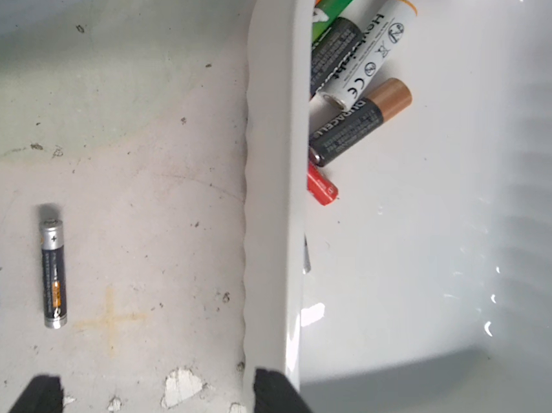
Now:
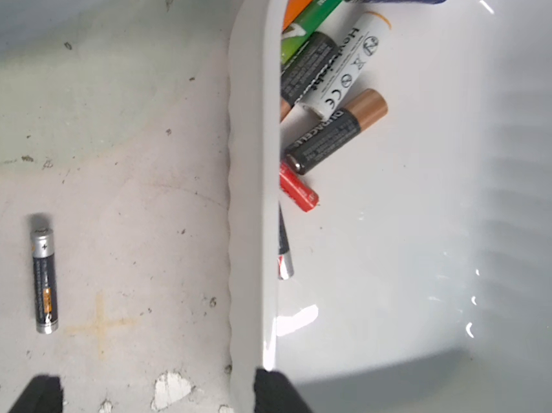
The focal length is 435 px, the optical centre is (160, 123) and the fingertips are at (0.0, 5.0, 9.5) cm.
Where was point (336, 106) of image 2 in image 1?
[358, 95]
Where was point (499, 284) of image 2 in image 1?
[521, 281]
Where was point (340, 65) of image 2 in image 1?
[363, 52]
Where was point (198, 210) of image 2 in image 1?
[213, 202]
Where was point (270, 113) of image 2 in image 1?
[300, 100]
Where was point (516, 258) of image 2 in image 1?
[539, 255]
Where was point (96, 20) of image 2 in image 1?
[110, 2]
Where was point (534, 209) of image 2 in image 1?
out of view
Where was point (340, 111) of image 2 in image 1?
[363, 101]
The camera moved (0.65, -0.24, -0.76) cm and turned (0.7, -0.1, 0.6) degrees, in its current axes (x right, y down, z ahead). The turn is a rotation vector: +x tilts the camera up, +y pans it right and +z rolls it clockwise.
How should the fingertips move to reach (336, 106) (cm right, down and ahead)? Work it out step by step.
In image 1: (358, 95)
Lens distortion: small
Without the rotation = (358, 95) rotated by (-0.7, 0.1, -0.6) degrees = (358, 98)
Shift in x = 358 − 336 = 22 px
Pixels from centre = 358 − 160 = 198 px
Depth = (focal length × move right − pixels from centre × move ahead) / shift = (435 × 0.65 − 198 × (-0.76)) / 22 = (282.75 − (-150.48)) / 22 = 433.23 / 22 = 19.7 cm
Right of the camera = (x − centre x) × depth / focal length = (336 − 160) × 19.7 / 435 = 8.0 cm
Down from the camera = (y − centre y) × depth / focal length = (106 − 123) × 19.7 / 435 = -0.8 cm
Offset = (right, down, depth) − fingertips = (8.0, -0.8, 19.7) − (0.0, 5.0, 9.5) = (8.0, -5.8, 10.2) cm
Would closing now pinch that exact spot? no
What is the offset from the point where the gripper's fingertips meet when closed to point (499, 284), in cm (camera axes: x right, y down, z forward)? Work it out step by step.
In image 1: (521, 281)
Lens distortion: small
Without the rotation = (521, 281) rotated by (-0.7, 0.1, -0.6) degrees = (526, 283)
Shift in x = 526 − 499 = 27 px
Pixels from centre = 526 − 160 = 366 px
Depth = (focal length × move right − pixels from centre × move ahead) / shift = (435 × 0.65 − 366 × (-0.76)) / 27 = (282.75 − (-278.16)) / 27 = 560.91 / 27 = 20.8 cm
Right of the camera ≈ 16.3 cm
Down from the camera ≈ 7.2 cm
Offset = (right, down, depth) − fingertips = (16.3, 7.2, 20.8) − (0.0, 5.0, 9.5) = (16.3, 2.2, 11.3) cm
Would closing now pinch that exact spot? no
